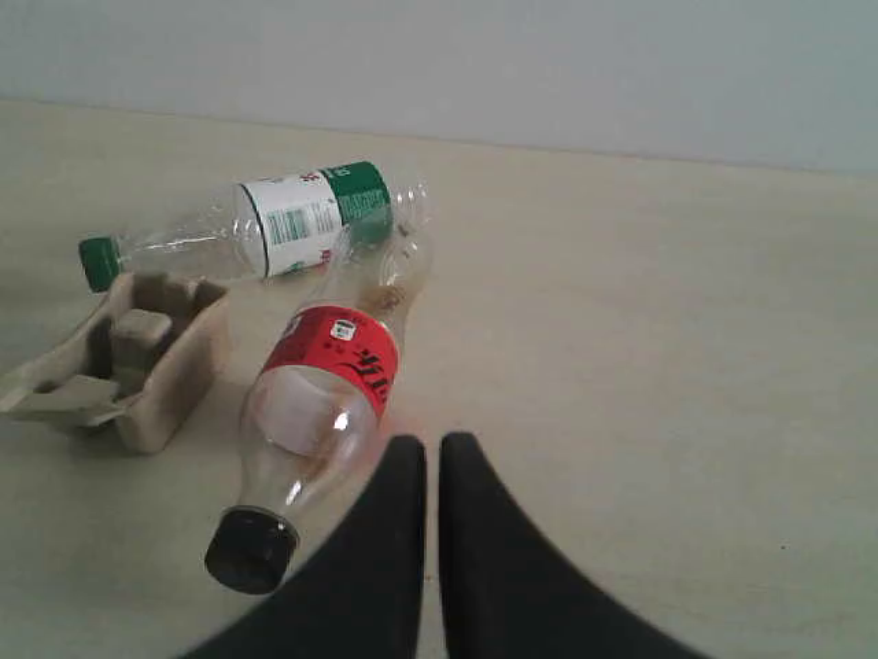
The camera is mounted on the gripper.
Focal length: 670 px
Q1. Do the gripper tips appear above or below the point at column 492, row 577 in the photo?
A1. In the photo, the gripper tips are above the point at column 492, row 577.

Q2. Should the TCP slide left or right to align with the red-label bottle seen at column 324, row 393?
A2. Horizontally, the red-label bottle seen at column 324, row 393 is offset from the gripper to the left.

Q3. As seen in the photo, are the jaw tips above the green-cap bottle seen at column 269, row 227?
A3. No.

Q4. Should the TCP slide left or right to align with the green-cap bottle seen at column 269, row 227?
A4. Horizontally, the green-cap bottle seen at column 269, row 227 is offset from the gripper to the left.

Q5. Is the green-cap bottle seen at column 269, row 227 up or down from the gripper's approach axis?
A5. In the gripper frame, the vertical direction toward the green-cap bottle seen at column 269, row 227 is down.

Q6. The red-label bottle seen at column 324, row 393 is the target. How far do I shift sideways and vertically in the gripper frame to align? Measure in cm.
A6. In the gripper's frame, pointing the fingers straight at the red-label bottle seen at column 324, row 393 calls for a shift of 4.7cm to the left and 6.8cm down.

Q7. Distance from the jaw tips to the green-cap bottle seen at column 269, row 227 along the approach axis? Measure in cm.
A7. Projected onto the approach axis, the distance from the fingertips to the green-cap bottle seen at column 269, row 227 comes to 31.2cm.

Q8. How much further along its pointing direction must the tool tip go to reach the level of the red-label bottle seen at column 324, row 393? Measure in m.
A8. The axial distance from the jaws to the red-label bottle seen at column 324, row 393 is 0.161m.

